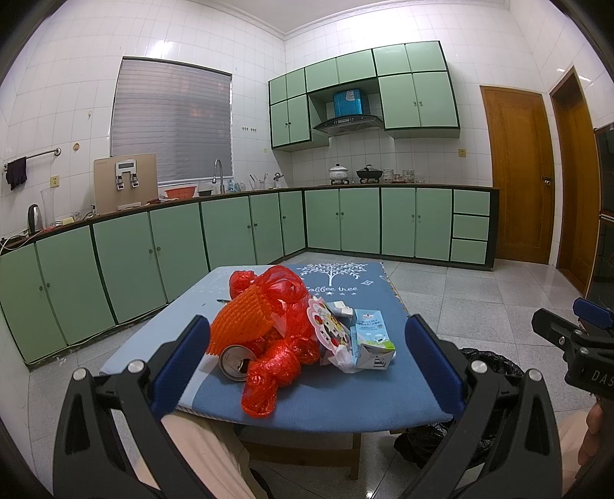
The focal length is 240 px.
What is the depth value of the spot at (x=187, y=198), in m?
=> 1.55 m
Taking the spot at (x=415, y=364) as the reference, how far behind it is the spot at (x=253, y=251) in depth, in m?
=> 1.86 m
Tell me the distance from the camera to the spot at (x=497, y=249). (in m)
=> 2.09 m
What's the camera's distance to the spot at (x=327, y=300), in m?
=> 0.52 m
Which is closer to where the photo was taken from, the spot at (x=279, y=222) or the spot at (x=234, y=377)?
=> the spot at (x=234, y=377)
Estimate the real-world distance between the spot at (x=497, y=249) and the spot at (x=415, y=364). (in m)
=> 2.72 m
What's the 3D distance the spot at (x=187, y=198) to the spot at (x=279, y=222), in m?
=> 1.07 m
